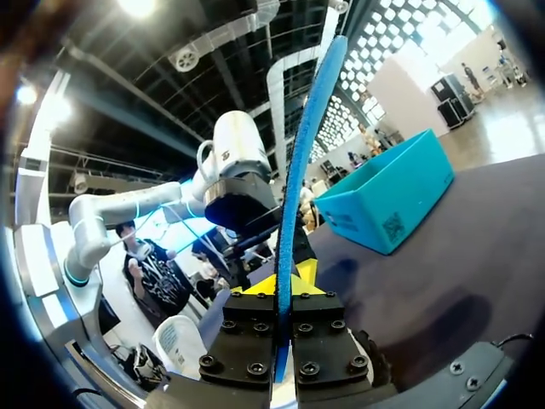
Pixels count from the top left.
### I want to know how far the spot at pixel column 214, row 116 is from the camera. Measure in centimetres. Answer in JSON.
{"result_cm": 559}

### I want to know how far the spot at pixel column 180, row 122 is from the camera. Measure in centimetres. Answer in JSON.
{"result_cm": 491}

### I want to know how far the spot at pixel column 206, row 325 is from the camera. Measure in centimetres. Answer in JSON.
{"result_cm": 51}

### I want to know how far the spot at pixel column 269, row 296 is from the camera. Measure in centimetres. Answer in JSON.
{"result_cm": 8}

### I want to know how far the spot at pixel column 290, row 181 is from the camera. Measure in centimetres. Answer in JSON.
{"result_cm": 7}

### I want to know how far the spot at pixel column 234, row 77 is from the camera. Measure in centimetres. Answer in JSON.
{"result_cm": 453}

